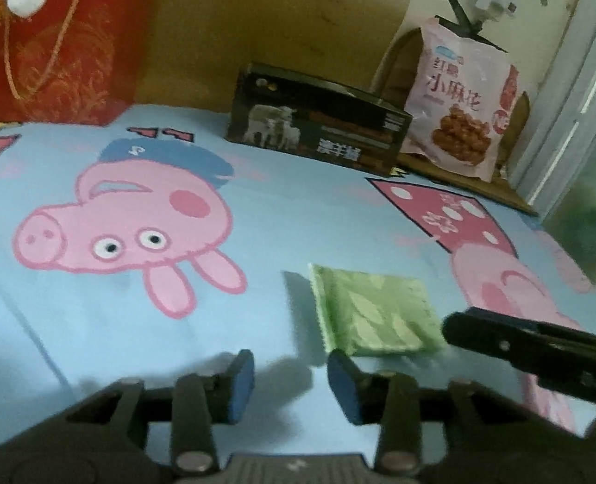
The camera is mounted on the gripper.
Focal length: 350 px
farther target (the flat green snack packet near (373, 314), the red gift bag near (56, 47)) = red gift bag
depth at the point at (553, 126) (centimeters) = 60.3
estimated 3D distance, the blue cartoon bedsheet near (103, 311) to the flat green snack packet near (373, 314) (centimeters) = 14.7
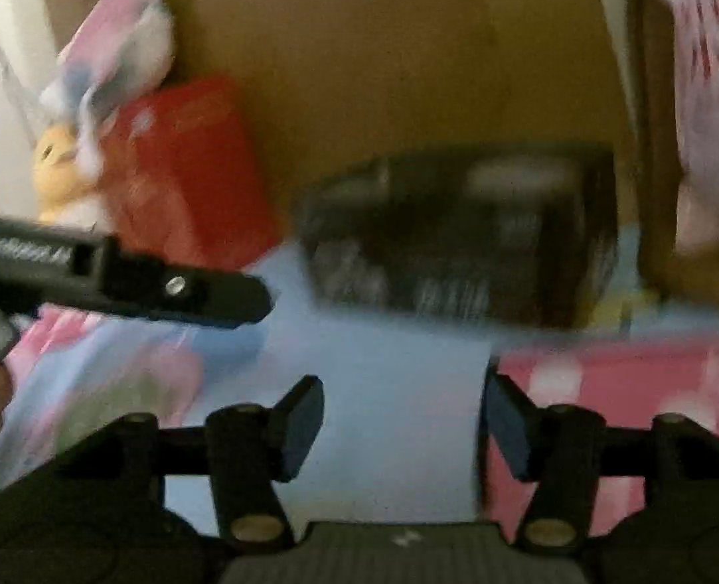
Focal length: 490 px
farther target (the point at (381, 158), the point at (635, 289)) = point at (381, 158)
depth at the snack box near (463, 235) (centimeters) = 26.5
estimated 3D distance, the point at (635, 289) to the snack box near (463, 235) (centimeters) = 11.9
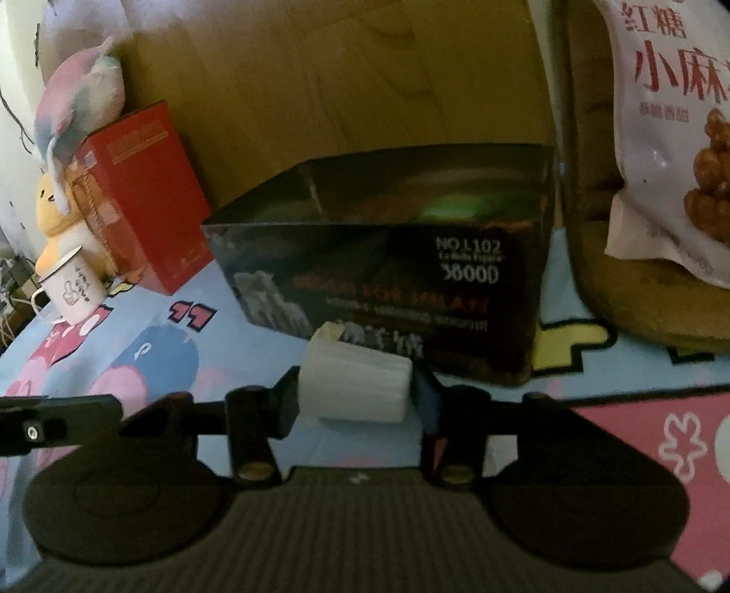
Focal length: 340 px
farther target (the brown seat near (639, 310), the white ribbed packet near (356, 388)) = brown seat
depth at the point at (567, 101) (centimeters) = 19.3
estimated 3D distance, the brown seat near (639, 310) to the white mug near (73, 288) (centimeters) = 57.8
